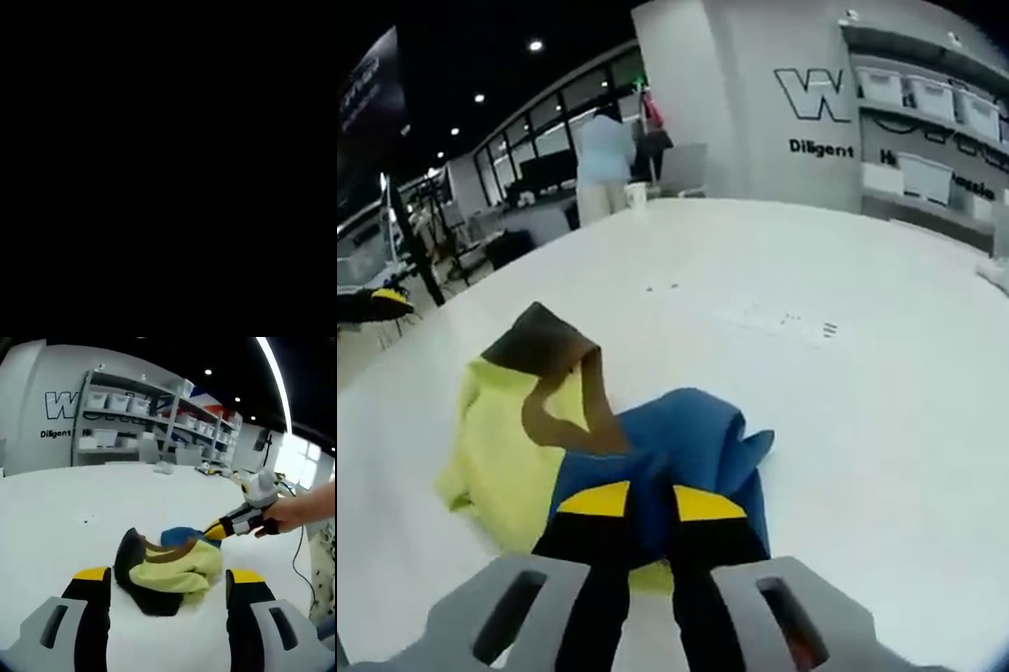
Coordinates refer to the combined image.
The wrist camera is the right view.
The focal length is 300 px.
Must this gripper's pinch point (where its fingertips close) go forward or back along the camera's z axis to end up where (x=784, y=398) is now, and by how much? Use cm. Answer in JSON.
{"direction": "forward", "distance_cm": 8.9}

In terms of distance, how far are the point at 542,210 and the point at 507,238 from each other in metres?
0.58

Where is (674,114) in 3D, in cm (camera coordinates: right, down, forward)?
(5.4, -185.9, 197.4)

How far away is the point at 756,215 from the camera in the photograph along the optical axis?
0.65 metres

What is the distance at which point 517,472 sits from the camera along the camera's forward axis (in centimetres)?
12.3

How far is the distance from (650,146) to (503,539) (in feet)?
8.66

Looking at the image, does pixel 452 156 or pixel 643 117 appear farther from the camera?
pixel 452 156

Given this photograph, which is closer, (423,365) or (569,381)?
(569,381)

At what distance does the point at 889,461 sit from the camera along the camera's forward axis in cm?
15.1

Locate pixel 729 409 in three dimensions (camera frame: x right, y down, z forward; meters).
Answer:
(0.036, 0.046, 0.179)

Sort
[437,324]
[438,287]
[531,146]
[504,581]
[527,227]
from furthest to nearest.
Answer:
[531,146], [527,227], [438,287], [437,324], [504,581]

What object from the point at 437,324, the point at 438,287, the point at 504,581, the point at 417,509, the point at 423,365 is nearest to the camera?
the point at 504,581

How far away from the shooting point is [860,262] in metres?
0.40

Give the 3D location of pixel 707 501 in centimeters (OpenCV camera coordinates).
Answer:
(1.3, 5.7, 9.1)

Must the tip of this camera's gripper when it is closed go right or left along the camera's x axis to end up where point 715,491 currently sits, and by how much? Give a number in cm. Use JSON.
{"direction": "right", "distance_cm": 2.2}

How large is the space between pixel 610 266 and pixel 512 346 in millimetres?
311

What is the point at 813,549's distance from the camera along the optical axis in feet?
0.39

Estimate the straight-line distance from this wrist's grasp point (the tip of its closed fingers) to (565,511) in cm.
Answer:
5.6

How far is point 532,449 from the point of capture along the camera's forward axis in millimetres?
139

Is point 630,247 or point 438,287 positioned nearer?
point 630,247

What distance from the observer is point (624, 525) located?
76 mm

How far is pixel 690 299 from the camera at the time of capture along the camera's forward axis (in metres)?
0.36

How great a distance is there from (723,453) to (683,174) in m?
2.30

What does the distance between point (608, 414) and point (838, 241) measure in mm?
515

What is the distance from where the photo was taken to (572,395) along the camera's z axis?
0.679 ft

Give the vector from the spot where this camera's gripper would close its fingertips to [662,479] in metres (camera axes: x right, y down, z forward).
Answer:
(-0.003, 0.001, -0.007)

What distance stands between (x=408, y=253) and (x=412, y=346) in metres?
0.34
